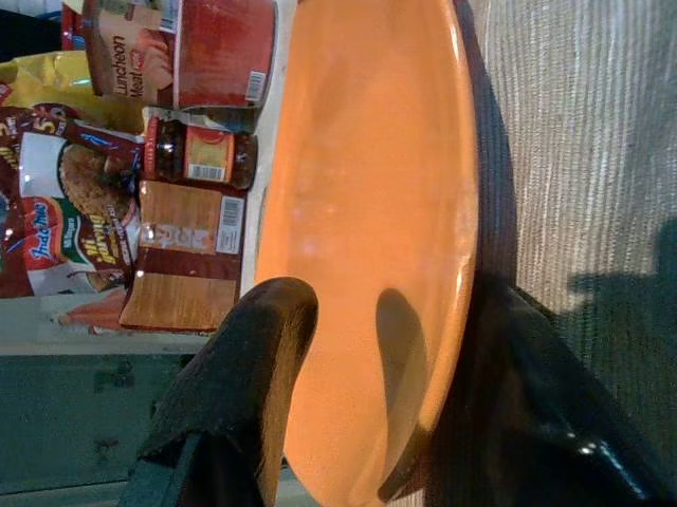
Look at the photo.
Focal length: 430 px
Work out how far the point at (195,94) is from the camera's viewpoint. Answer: 38.4 cm
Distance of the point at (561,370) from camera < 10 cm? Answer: yes
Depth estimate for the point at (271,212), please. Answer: 28.1 cm
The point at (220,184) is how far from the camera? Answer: 45.0 cm
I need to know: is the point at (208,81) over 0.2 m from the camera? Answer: yes
